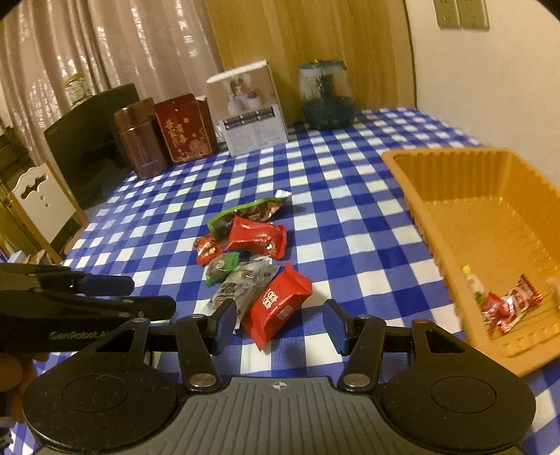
Prompt: Of the point at x=290, y=359 and the point at x=330, y=63, which lies nearer to the camera?
Response: The point at x=290, y=359 is nearer the lens.

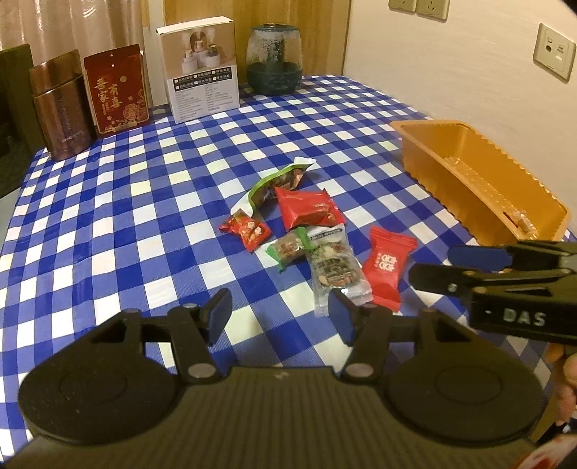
Prompt: Of the point at x=380, y=56 and the point at x=198, y=188, which lies nearer to the camera?
Response: The point at x=198, y=188 is nearer the lens.

